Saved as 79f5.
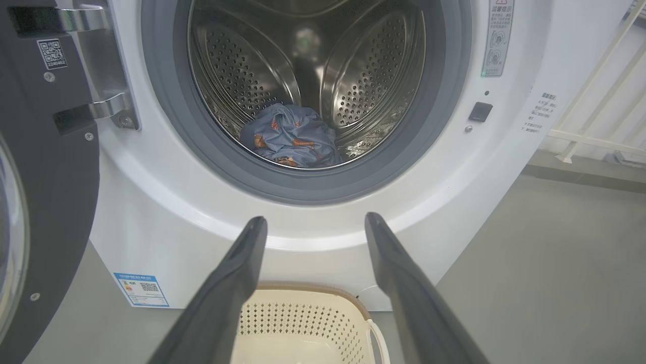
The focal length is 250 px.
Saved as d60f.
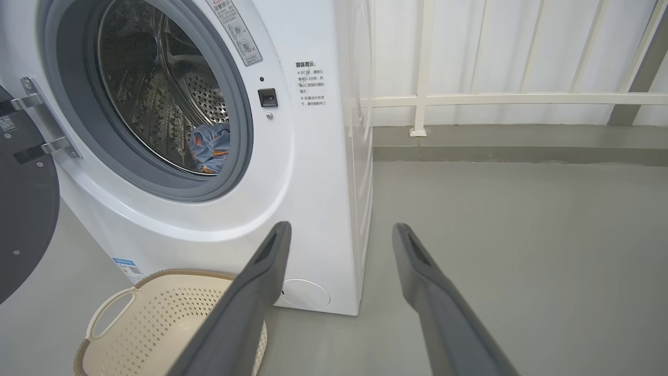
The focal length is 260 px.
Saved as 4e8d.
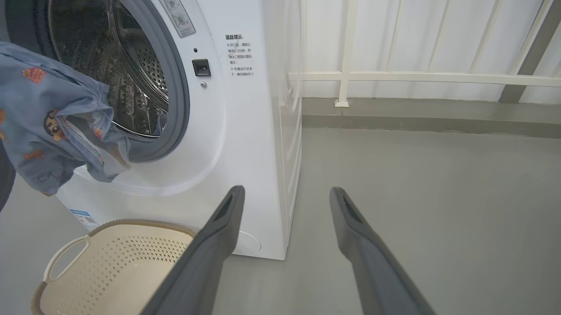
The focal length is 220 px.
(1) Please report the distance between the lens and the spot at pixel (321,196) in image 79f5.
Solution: 346 millimeters
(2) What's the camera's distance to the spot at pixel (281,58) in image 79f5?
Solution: 520 millimeters
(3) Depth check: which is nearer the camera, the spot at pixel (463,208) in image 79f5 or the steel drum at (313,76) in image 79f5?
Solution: The spot at pixel (463,208) in image 79f5
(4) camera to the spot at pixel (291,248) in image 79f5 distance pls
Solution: 380 millimeters
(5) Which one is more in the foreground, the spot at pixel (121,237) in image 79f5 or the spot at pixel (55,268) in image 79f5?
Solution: The spot at pixel (55,268) in image 79f5
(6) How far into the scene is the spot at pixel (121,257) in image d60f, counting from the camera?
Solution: 559 millimeters
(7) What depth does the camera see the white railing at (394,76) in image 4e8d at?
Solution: 1013 millimeters
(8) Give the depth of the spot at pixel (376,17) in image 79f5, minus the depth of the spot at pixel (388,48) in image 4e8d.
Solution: -489 millimeters
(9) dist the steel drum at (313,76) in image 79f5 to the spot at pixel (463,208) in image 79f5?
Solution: 395 millimeters
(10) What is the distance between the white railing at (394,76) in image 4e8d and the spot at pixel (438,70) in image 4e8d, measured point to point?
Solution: 208 millimeters
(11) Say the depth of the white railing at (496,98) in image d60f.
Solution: 1016 millimeters
